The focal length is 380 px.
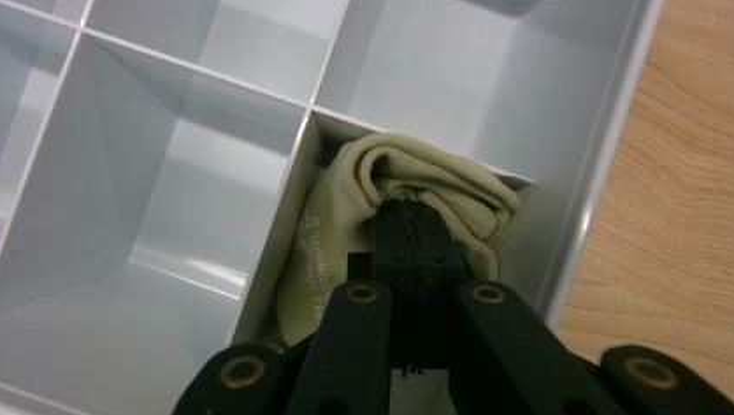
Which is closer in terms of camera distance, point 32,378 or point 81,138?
point 32,378

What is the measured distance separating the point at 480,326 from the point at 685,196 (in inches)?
5.52

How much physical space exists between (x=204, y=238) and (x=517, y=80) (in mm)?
136

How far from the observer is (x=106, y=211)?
5.41 inches

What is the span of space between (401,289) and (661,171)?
0.13m

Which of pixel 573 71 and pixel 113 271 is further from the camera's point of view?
pixel 113 271

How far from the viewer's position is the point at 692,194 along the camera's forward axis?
149 millimetres

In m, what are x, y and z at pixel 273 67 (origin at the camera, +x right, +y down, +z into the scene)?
(-0.037, -0.055, 0.150)

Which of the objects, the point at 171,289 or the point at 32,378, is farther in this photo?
the point at 171,289

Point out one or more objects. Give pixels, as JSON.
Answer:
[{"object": "folded beige sock", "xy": [410, 185]}]

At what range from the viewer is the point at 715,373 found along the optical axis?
148 millimetres

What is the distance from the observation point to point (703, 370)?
0.15 meters

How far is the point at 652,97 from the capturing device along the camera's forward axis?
0.15 metres

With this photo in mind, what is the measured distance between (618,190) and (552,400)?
13.1 cm

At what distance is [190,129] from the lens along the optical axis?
0.495 feet

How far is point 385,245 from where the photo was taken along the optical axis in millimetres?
85

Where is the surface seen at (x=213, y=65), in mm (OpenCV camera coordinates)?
(-61, -56, 151)

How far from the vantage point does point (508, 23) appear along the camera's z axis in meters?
0.15
